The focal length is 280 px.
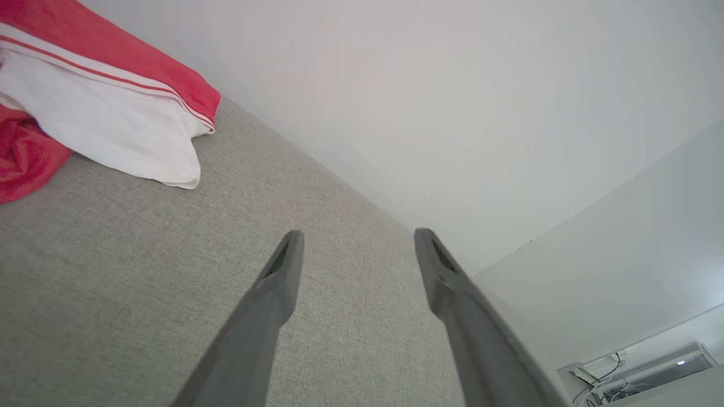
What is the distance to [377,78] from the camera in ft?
1.673

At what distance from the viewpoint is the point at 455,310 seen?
7.1cm

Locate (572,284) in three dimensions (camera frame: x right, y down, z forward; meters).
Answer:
(0.717, 0.299, 0.916)

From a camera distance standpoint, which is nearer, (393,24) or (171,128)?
(171,128)

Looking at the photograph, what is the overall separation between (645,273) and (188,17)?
1.451 m

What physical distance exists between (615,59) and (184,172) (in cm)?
73.3

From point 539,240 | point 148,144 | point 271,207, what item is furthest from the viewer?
point 539,240

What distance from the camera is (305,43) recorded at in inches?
18.60

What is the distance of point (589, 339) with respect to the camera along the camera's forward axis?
115.9cm

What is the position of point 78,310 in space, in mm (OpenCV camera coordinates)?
(-149, 61, 140)

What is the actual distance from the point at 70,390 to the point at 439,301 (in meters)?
0.178

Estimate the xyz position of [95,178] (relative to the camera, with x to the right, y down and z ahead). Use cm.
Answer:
(-18.4, -1.2, 18.7)

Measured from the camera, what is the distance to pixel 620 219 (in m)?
0.754

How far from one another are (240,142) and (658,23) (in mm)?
756

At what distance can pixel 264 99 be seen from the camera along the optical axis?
0.523 m

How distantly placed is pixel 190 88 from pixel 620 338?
1.768 m

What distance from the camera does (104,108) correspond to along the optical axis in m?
0.198

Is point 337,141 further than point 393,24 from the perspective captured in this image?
Yes

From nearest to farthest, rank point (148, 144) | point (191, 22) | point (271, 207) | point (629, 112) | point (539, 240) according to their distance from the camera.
point (148, 144)
point (271, 207)
point (191, 22)
point (629, 112)
point (539, 240)

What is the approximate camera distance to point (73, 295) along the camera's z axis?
142 mm

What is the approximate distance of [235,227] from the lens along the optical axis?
0.235 m

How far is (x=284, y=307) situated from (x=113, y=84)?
25.2cm

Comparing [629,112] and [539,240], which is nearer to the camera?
[629,112]
